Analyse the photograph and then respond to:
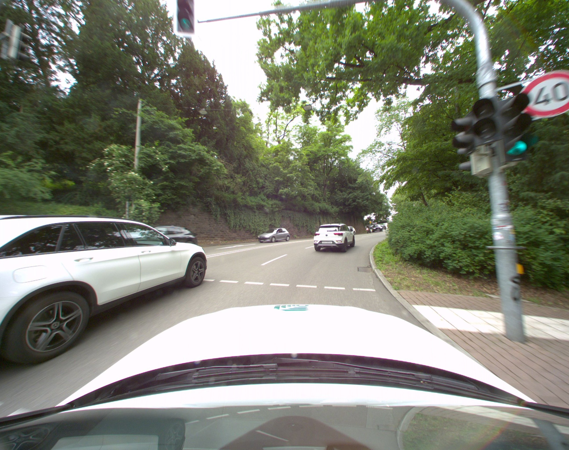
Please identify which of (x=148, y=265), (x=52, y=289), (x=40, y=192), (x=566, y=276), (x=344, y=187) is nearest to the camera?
(x=52, y=289)

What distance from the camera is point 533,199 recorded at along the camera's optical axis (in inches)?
231

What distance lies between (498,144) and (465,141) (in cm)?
36

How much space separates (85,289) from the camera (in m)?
2.78

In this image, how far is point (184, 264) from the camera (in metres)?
4.83

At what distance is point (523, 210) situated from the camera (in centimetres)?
547

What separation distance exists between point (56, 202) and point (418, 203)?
79.6 feet

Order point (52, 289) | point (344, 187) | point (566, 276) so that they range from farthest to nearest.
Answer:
point (344, 187)
point (566, 276)
point (52, 289)

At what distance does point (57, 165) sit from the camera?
1636cm

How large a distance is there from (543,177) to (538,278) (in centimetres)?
290

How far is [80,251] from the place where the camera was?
280 centimetres

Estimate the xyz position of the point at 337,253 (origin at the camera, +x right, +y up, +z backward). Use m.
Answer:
(2.53, -1.54, -10.99)

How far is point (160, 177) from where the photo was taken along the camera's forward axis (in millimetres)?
14516

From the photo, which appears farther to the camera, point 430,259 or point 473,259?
point 430,259

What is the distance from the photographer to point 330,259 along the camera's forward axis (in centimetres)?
936

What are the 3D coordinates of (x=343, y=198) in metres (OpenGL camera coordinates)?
(9.57, 4.26, -37.02)

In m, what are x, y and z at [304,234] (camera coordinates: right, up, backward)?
(2.27, -1.57, -30.59)

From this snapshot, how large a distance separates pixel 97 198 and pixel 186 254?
52.6ft

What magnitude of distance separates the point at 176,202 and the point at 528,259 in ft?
60.9

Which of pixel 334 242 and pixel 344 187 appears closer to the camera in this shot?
pixel 334 242

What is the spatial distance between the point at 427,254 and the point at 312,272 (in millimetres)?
3596

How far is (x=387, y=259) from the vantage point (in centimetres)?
775

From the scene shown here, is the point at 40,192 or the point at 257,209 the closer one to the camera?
the point at 40,192
